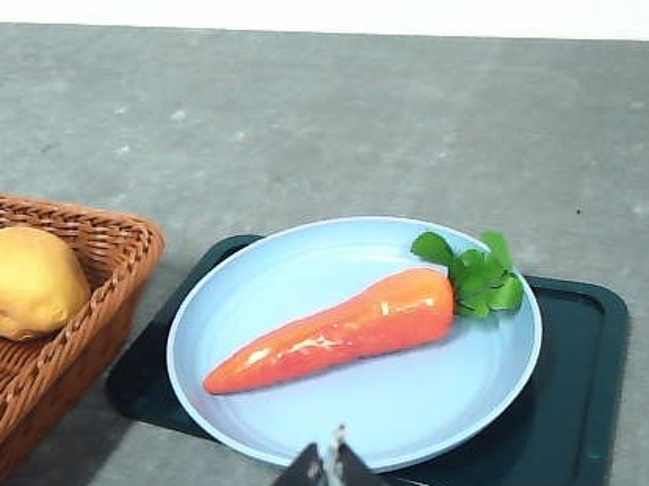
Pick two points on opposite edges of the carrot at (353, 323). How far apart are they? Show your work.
True size: about 12.6 cm
Edges: (223, 361), (453, 295)
Size in pixels = sqrt((453 - 223)^2 + (361 - 295)^2) = 239 px
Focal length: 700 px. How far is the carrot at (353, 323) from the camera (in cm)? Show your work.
Distance from the camera = focal length * true size / size in pixels = 700 * 12.6 / 239 = 36.9 cm
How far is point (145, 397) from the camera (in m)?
0.39
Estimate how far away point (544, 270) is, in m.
0.44
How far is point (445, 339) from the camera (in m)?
0.39
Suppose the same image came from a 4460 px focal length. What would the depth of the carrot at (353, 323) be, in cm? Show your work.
Distance from the camera = focal length * true size / size in pixels = 4460 * 12.6 / 239 = 235.1 cm
